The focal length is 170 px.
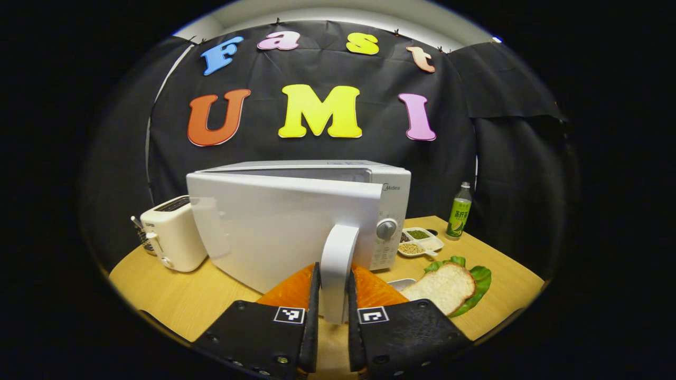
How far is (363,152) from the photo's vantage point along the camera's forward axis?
0.710 meters

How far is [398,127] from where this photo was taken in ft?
2.307

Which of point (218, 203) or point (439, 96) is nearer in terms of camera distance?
point (218, 203)

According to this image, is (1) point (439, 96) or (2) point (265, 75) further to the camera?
(1) point (439, 96)

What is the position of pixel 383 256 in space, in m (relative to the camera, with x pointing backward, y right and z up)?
(-0.318, 0.097, -0.150)

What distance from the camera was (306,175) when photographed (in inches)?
10.66

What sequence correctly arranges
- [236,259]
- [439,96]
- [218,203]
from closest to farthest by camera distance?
[218,203], [236,259], [439,96]

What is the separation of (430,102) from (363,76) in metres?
0.387

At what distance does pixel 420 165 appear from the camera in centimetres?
73.9

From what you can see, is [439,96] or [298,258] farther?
[439,96]

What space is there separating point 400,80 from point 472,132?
1.828 feet

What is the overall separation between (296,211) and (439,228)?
58.7 cm

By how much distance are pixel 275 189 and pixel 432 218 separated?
2.260 ft

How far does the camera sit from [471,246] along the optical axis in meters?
0.386

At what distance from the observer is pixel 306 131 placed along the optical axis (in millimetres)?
660

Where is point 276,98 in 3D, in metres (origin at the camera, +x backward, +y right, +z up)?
(-0.596, -0.264, 0.469)

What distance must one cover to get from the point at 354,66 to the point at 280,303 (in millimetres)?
980

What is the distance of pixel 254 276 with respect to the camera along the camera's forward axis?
205 millimetres

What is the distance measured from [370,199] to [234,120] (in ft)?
2.394

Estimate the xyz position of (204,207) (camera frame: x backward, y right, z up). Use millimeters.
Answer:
(-196, -199, -25)

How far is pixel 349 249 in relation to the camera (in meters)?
0.115

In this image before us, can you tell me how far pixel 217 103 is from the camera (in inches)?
20.17

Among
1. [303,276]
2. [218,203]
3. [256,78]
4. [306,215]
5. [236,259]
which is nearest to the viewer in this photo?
[303,276]
